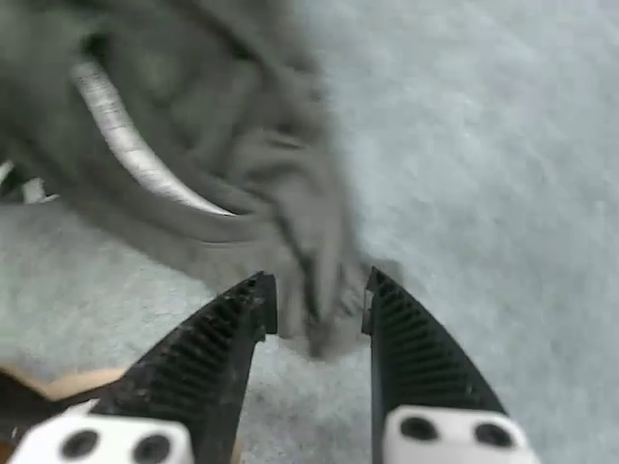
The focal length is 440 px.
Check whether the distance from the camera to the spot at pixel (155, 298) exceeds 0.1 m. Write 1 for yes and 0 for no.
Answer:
1
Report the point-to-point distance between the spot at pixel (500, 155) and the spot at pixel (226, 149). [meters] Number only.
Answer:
0.14
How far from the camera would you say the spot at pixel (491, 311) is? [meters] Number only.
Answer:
0.26
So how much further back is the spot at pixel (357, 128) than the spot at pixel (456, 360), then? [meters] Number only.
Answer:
0.13
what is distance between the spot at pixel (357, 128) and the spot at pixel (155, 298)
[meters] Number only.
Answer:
0.14
